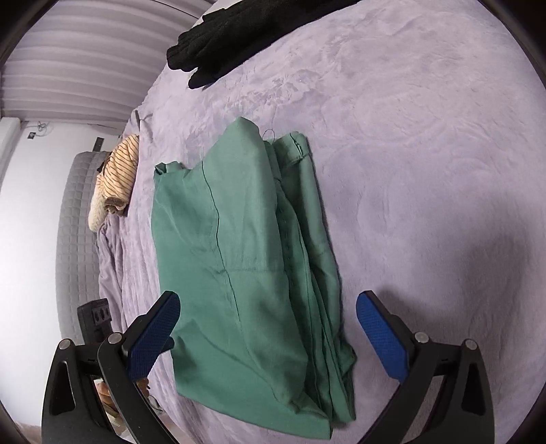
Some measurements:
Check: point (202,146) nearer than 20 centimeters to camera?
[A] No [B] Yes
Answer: A
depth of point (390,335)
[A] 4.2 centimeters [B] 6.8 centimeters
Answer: B
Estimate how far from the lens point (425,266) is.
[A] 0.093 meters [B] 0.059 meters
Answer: A
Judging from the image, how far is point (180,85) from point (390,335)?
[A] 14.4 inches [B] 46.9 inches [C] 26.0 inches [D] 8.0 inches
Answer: C
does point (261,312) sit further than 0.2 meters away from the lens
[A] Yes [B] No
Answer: B
